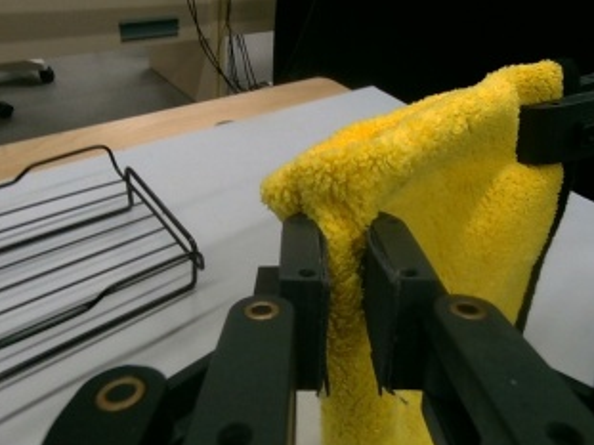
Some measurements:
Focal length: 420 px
**Question:** Give me the depth of the surface at (x=283, y=111).
(A) 0.56 m
(B) 0.39 m
**Answer:** A

**Question:** What distance separates the surface at (x=134, y=207) from the camera?
(A) 0.37 m
(B) 0.20 m
**Answer:** A

**Question:** Taking depth into account, what's the distance between the surface at (x=98, y=69) and the surface at (x=486, y=216)?
(A) 4.81 m
(B) 2.20 m
**Answer:** B

**Question:** I'm trying to tell which is farther from the camera, the surface at (x=491, y=277) or the surface at (x=98, y=69).
(A) the surface at (x=491, y=277)
(B) the surface at (x=98, y=69)
**Answer:** B

